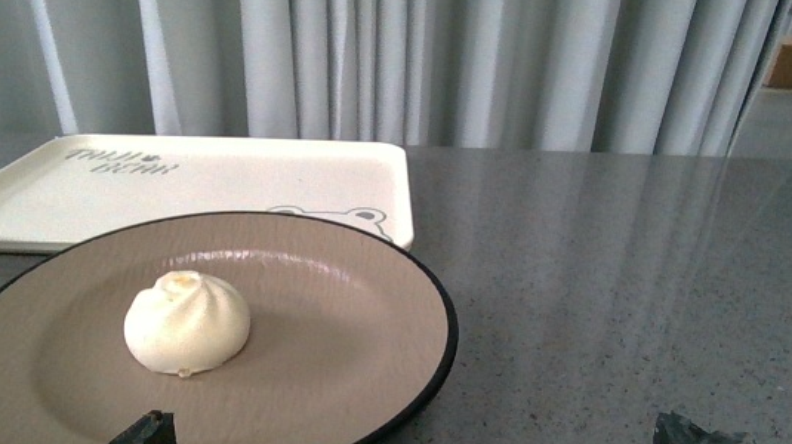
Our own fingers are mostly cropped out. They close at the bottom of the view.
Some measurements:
Need the left-right offset of the beige plate near [348, 350] wrt the fingertips. Report lengths in metres.
Answer:
0.011 m to the left
Camera distance of the beige plate near [348, 350]?
1. 0.688 m 2. 0.292 m 3. 0.449 m 4. 1.056 m
Answer:
2
